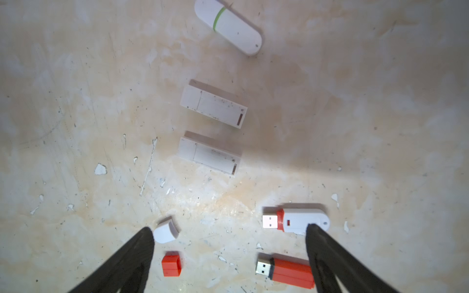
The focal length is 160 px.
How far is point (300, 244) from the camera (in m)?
0.15
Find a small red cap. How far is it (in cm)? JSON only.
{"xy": [171, 260], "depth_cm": 16.3}
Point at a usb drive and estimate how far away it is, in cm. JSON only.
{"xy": [292, 220], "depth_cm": 14.3}
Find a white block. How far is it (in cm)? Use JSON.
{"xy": [204, 99], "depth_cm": 13.7}
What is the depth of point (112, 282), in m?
0.06
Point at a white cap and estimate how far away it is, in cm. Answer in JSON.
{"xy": [165, 233], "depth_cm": 15.8}
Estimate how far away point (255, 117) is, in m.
0.14
